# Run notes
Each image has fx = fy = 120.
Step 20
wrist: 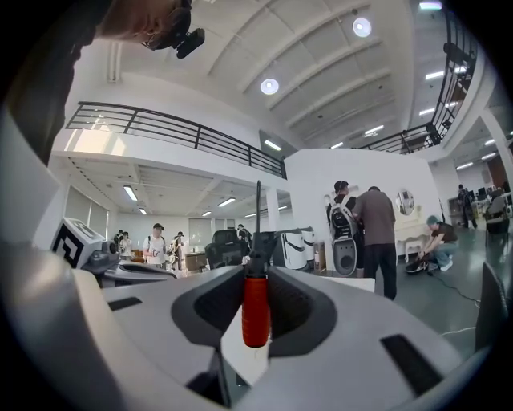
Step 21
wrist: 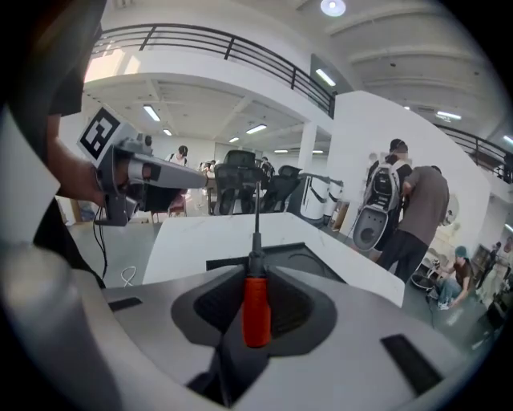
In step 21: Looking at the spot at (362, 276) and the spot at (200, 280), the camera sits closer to the spot at (200, 280).
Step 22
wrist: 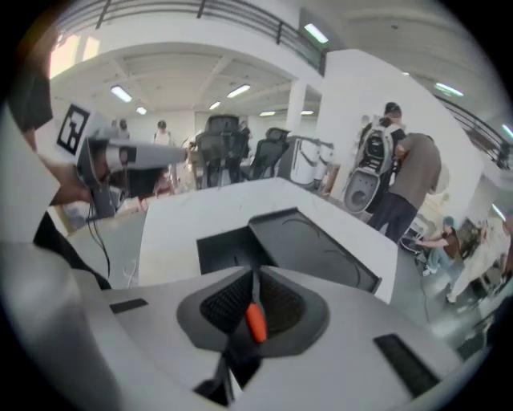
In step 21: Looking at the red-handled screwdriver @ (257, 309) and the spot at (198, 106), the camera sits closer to the red-handled screwdriver @ (257, 309).
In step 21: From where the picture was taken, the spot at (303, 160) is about 8.6 feet away.
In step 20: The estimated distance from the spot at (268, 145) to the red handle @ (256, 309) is 22.2 feet.
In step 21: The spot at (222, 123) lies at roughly 11.3 feet from the camera.
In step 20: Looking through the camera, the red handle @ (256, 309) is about 0.3 feet away.
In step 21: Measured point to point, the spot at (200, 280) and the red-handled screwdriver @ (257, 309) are 0.2 feet apart.
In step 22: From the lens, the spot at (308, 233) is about 0.8 feet away.
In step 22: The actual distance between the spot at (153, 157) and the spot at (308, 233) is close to 1.0 feet.
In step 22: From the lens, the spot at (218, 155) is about 3.7 feet away.
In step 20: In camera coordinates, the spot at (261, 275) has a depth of 0.3 feet.
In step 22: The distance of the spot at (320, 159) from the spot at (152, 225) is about 9.3 feet.
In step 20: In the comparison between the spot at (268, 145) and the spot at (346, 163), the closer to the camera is the spot at (346, 163).
